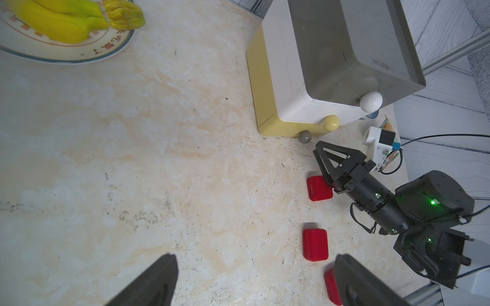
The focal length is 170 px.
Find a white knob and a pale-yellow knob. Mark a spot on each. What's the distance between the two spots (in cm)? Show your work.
White knob: at (371, 100), depth ≈ 24.0 cm
Pale-yellow knob: at (332, 121), depth ≈ 30.8 cm
Difference in the image plane ≈ 2.6 cm
Depth difference = 30.8 − 24.0 = 6.8 cm
Straight-line distance = √(difference in the image plane² + depth difference²) = √(2.6² + 6.8²) = 7.3 cm
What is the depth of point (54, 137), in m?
0.22
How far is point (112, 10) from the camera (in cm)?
22.0
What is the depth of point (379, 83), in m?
0.23
